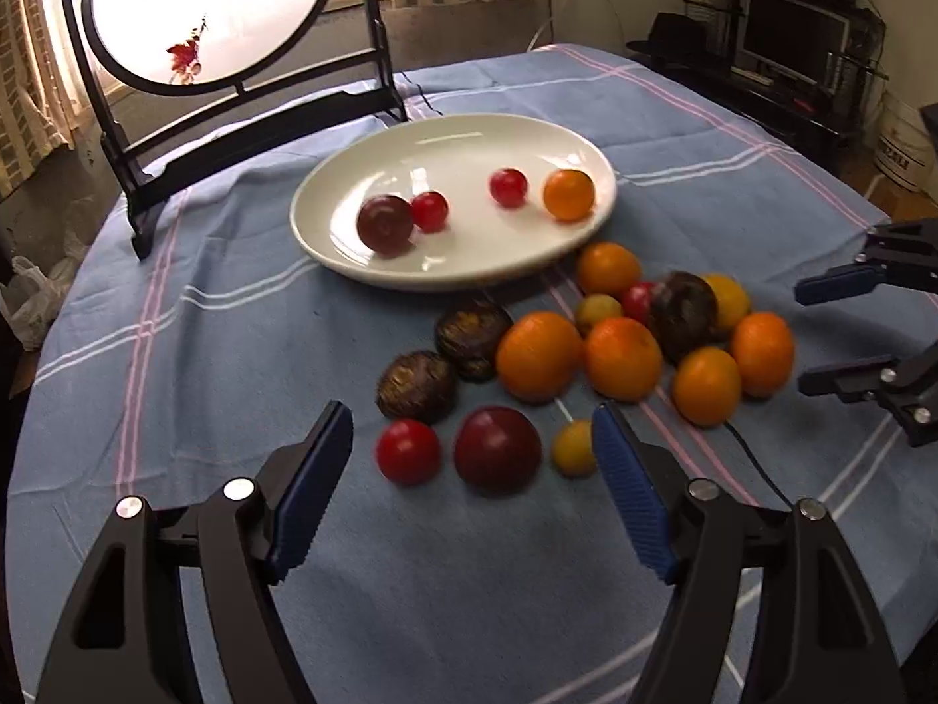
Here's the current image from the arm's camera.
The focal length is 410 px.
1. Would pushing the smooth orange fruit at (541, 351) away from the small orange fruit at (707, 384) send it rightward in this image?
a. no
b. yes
a.
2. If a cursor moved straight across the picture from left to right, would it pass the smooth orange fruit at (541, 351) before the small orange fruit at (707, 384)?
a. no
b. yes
b.
